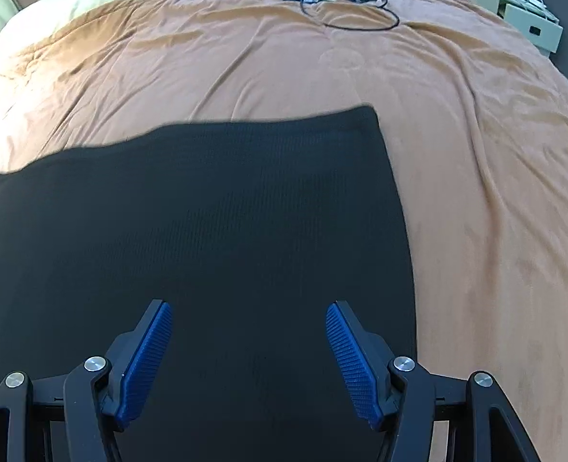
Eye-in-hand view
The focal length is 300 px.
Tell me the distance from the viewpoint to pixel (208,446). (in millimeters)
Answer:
155 millimeters
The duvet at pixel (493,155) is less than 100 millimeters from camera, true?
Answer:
No
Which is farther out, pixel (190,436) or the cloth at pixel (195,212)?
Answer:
The cloth at pixel (195,212)
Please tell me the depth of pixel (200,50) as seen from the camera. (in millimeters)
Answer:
402 millimeters
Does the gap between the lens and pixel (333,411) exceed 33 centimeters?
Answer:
No
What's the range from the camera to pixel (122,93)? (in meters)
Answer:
0.384 meters
